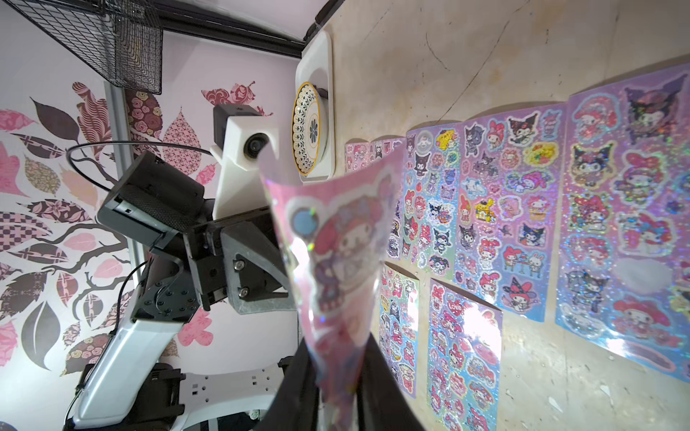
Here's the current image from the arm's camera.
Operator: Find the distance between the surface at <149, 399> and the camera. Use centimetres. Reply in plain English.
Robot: The depth of the surface at <149, 399> is 35.8 centimetres.
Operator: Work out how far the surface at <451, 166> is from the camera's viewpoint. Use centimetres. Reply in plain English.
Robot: The surface at <451, 166> lies at roughly 27.4 centimetres from the camera.
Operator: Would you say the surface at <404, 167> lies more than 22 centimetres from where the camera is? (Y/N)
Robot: Y
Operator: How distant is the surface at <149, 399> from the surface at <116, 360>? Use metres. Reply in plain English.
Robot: The surface at <149, 399> lies at a distance from the surface at <116, 360> of about 0.127 metres.
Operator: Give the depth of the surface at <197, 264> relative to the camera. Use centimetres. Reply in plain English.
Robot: The surface at <197, 264> has a depth from the camera of 18.1 centimetres.
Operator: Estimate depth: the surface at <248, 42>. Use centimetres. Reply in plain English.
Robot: Looking through the camera, the surface at <248, 42> is about 65.7 centimetres away.
